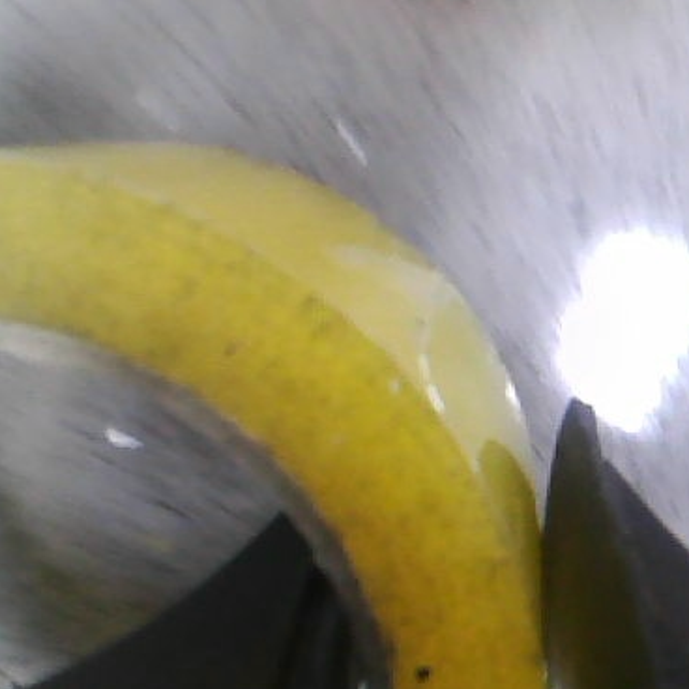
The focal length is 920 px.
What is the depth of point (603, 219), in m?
0.167
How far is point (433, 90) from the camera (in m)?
0.165
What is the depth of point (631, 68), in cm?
16.5
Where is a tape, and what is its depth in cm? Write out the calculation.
Pixel: (210, 268)
Opposite edges: (6, 151), (540, 654)
Span in the image = sqrt((540 - 6)**2 + (654 - 151)**2) = 734 px
Actual span ~ 7.0 cm
Depth = focal length * actual span / span in the image = 920 * 7.0 / 734 = 8.8 cm
